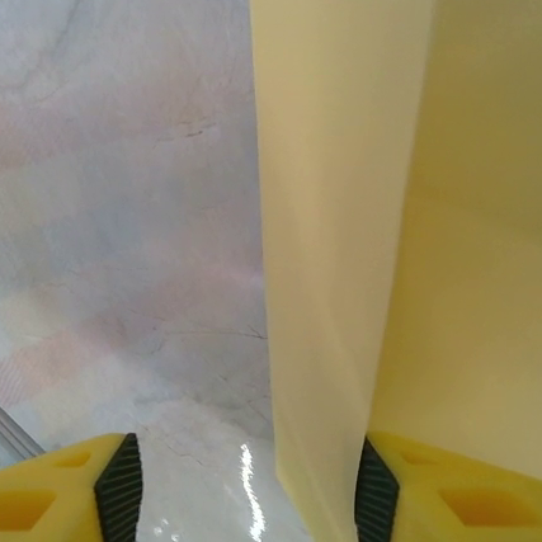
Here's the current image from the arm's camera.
Prompt: Relative to the gripper's current aim, how far over and up or down is the yellow paper seen at (526, 146)? Answer in a sentence.
Response: The sideways and vertical offset from the gripper's axis to the yellow paper seen at (526, 146) is 6.1 cm to the right and 4.9 cm up.

Prompt: how far do the fingers have to go forward to get to the yellow paper seen at (526, 146)
Answer in a sentence.
Response: The forward offset of the yellow paper seen at (526, 146) from the gripper's fingertips along the gripper's pointing direction is 4.0 cm.

